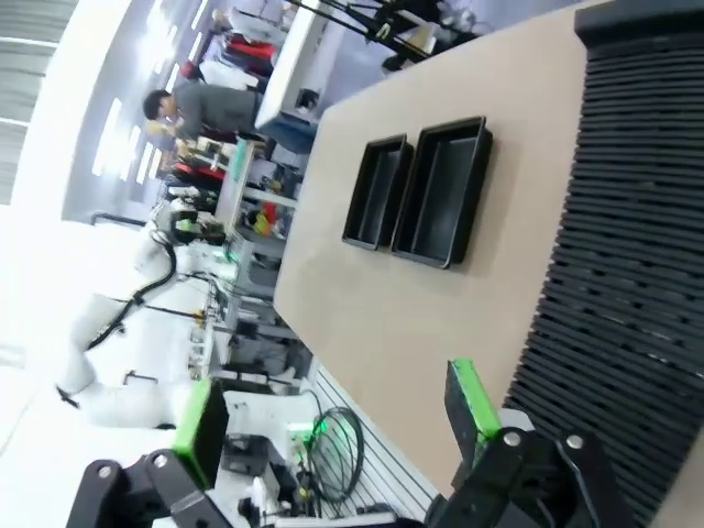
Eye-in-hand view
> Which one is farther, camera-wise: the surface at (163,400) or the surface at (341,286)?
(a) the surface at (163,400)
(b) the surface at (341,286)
(a)
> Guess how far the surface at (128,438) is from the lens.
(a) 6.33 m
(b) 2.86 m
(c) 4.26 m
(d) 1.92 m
(b)
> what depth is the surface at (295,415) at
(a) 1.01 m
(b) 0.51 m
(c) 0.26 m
(a)
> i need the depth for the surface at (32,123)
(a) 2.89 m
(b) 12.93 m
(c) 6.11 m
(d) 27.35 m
(a)
